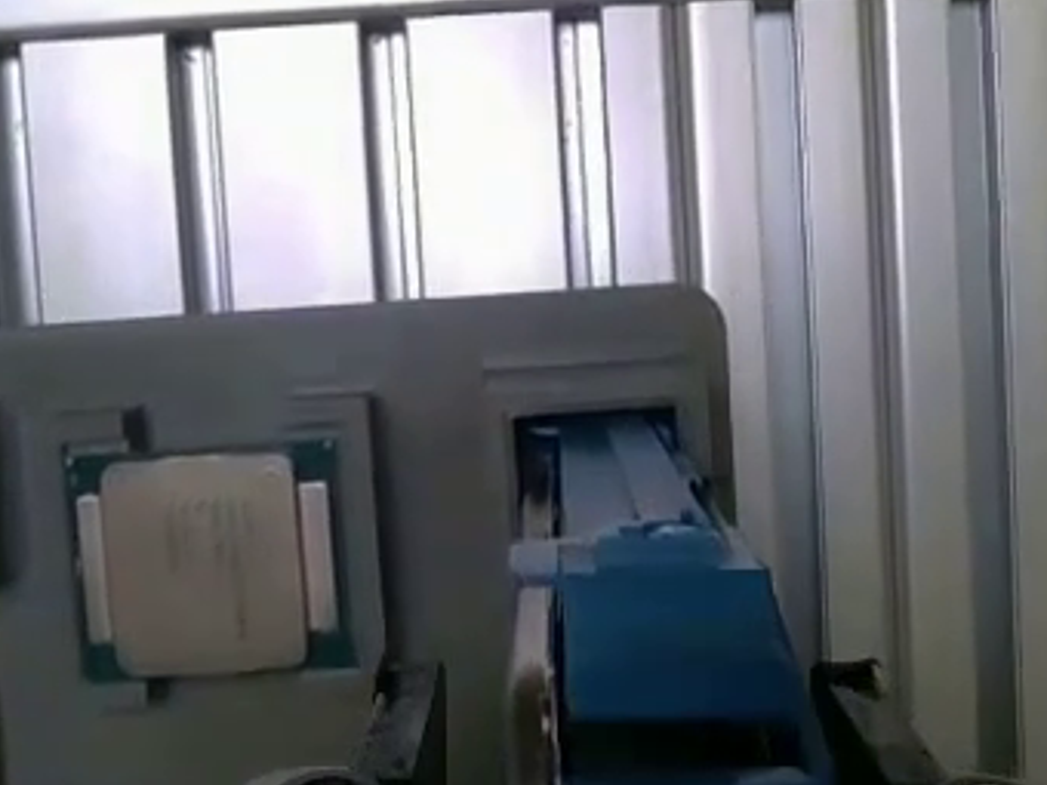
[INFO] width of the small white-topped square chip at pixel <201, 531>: 37 millimeters.
